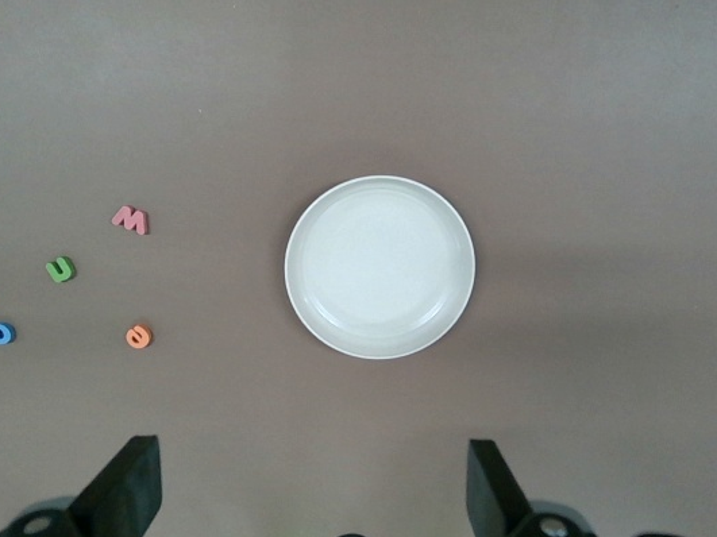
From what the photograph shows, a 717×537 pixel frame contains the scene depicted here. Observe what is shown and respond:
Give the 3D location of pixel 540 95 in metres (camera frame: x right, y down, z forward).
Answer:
(0.184, -0.175, 0.524)

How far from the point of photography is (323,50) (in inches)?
20.12

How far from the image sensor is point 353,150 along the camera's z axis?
21.13 inches

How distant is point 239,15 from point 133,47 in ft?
0.365

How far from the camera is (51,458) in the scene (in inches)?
24.72

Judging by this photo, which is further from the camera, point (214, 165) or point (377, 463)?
point (377, 463)

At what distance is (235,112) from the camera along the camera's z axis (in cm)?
52.6

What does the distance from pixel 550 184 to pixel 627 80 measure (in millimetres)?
125

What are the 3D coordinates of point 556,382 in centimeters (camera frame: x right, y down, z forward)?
(22.9, 13.1, 60.5)

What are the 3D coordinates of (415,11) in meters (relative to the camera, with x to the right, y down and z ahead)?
(0.055, -0.250, 0.502)

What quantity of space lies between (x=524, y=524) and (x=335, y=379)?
0.504m

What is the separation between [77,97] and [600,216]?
0.556m

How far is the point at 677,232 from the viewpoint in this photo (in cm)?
56.1

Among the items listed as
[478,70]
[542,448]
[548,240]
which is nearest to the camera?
[478,70]

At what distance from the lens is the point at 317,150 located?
1.760 ft

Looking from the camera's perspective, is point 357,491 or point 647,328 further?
point 357,491

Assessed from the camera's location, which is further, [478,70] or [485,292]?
[485,292]

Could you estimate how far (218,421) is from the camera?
0.617 metres

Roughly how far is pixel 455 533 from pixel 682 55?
59.9 centimetres

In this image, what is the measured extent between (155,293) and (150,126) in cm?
18.0

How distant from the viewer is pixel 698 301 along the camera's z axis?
0.581 meters

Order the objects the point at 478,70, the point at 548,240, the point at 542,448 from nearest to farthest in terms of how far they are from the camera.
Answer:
1. the point at 478,70
2. the point at 548,240
3. the point at 542,448

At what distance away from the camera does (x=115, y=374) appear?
60.0 cm
